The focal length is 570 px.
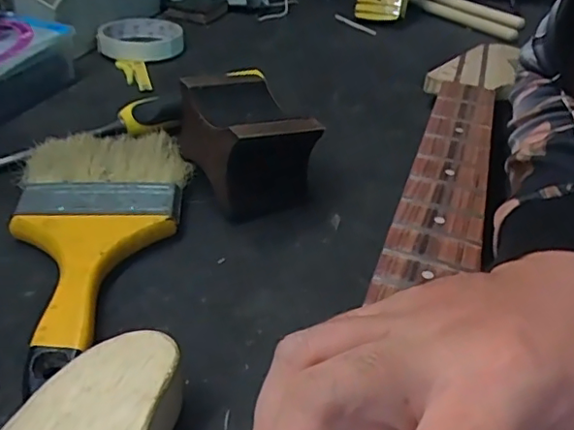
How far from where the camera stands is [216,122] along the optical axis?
1.252 feet

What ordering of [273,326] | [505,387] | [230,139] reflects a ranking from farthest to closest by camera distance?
[230,139]
[273,326]
[505,387]

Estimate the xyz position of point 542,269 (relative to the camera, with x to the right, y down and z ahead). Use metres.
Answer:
(0.106, 0.023, 0.239)

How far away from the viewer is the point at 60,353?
0.877ft

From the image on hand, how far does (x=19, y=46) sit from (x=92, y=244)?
24.5 centimetres

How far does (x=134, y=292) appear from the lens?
1.051 feet

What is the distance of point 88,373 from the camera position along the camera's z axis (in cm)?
23.5

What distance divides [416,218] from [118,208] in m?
0.179

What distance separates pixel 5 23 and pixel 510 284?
481 millimetres

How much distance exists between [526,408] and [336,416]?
54mm

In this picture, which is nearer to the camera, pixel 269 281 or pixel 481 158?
pixel 269 281

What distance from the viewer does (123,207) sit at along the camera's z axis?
353 millimetres

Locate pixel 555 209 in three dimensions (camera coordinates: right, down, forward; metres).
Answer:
(0.130, -0.003, 0.278)

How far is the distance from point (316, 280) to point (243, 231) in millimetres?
63

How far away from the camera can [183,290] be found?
1.063 ft

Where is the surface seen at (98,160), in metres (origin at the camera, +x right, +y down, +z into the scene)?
(-0.127, -0.037, 0.387)

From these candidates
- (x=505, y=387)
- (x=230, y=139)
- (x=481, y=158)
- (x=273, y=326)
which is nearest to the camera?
(x=505, y=387)

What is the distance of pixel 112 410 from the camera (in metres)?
0.223

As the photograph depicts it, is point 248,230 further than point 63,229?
Yes

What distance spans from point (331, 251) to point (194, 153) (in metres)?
0.119

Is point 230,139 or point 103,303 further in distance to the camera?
point 230,139

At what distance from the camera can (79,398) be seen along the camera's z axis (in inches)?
8.86

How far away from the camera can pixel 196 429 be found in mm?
258
